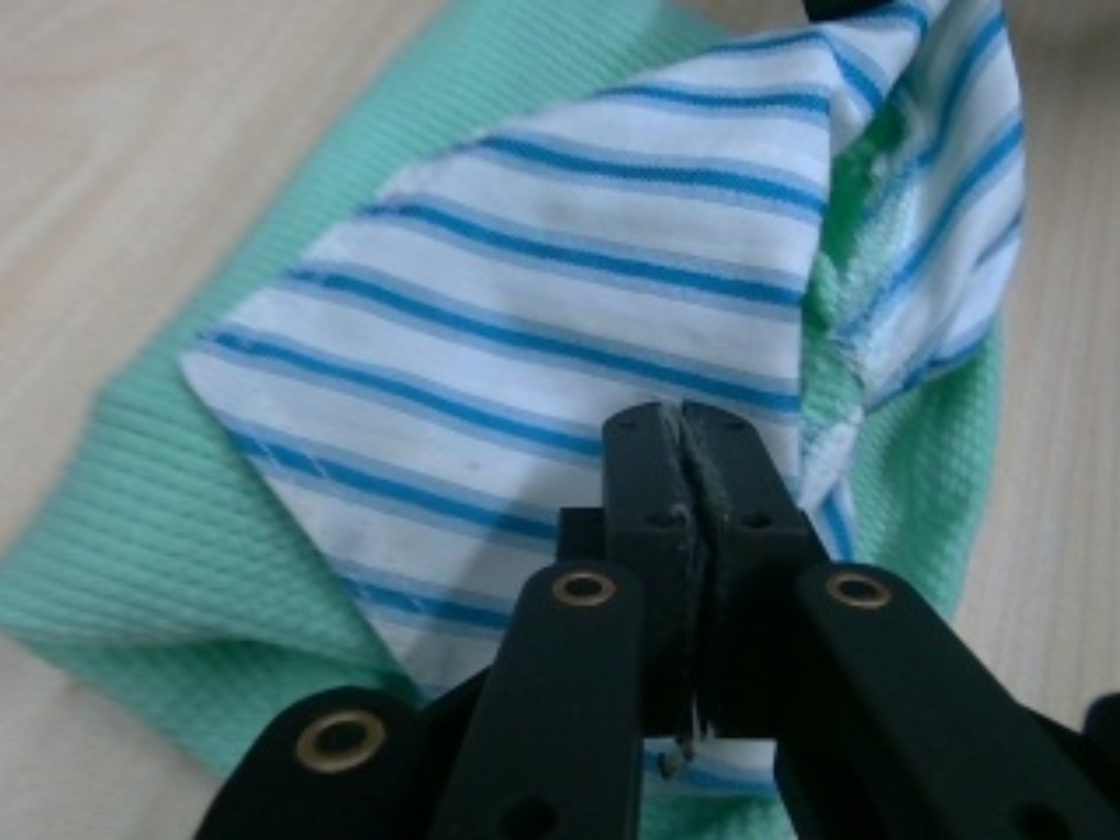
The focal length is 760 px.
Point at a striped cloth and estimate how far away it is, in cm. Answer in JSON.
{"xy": [607, 264], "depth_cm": 12.6}
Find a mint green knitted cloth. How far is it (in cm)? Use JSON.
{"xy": [159, 586], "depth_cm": 11.1}
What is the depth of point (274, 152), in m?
0.160
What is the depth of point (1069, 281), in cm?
18.8
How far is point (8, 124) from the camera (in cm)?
15.1
